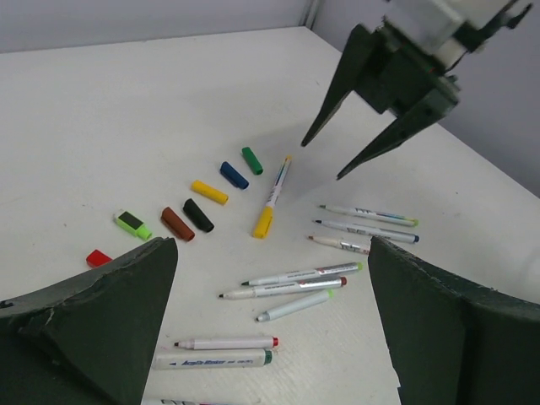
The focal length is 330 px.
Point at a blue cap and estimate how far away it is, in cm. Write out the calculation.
Position in the image: (228, 170)
Edges: (221, 165), (245, 187)
Size in pixels = sqrt((245 - 221)^2 + (187 - 165)^2) = 33 px
Actual size: about 4.1 cm
Distance from the camera = focal length * actual size / size in pixels = 330 * 4.1 / 33 = 41.0 cm
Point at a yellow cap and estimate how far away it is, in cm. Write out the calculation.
Position in the image: (199, 187)
Edges: (193, 184), (226, 200)
Size in pixels = sqrt((226 - 193)^2 + (200 - 184)^2) = 37 px
Actual size: about 4.2 cm
Distance from the camera = focal length * actual size / size in pixels = 330 * 4.2 / 37 = 37.5 cm
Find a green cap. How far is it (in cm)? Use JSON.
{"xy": [254, 164], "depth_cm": 41.8}
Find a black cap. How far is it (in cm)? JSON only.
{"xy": [191, 210], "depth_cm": 34.7}
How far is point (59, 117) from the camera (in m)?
0.39
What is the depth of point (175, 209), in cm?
35.3
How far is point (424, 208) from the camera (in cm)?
46.2
